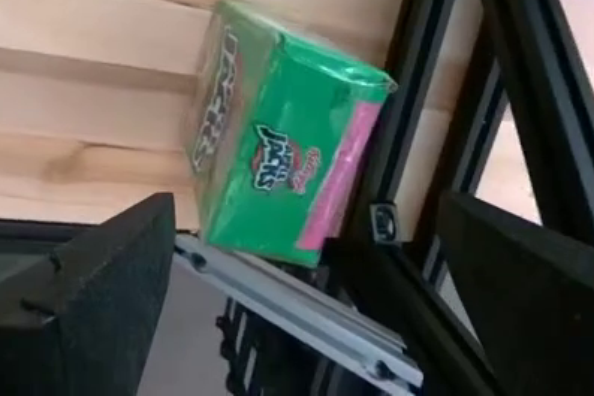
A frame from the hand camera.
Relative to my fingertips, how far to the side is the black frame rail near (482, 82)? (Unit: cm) Right by 11.6 centimetres
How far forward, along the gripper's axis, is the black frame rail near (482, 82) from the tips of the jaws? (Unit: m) Roughly 0.179 metres
